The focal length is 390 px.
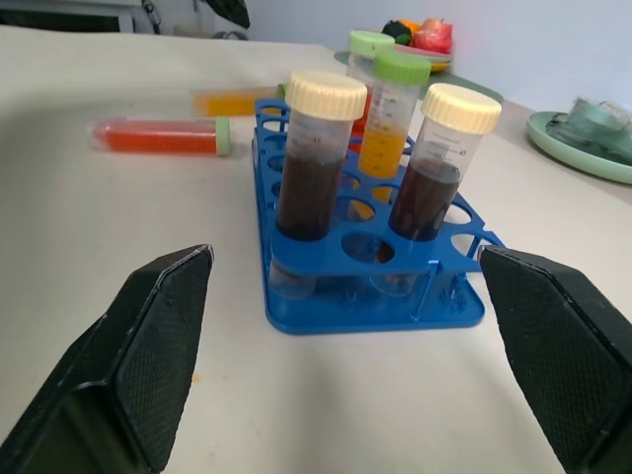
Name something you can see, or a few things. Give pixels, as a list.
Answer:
- rack [370,261]

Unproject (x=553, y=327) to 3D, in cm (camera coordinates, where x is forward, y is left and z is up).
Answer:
(7.2, -4.5, -1.6)

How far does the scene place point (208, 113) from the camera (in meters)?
0.42

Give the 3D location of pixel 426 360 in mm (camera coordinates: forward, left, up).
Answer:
(201, -58, -63)

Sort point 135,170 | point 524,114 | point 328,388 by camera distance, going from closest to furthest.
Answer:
point 328,388
point 135,170
point 524,114

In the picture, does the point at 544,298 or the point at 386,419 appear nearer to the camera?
the point at 544,298

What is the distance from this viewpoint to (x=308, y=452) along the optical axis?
0.510ft

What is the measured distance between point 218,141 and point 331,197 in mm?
186

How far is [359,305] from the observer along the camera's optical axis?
217 mm

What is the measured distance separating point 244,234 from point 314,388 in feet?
0.40

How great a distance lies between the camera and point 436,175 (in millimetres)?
187

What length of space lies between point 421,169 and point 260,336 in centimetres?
11.5

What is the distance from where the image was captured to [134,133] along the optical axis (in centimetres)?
32.0

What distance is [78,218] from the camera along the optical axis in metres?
0.25

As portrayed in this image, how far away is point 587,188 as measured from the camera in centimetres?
41.1

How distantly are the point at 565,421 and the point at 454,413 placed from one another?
0.392ft

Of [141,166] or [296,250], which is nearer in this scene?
[296,250]

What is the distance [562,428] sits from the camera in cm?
7.0
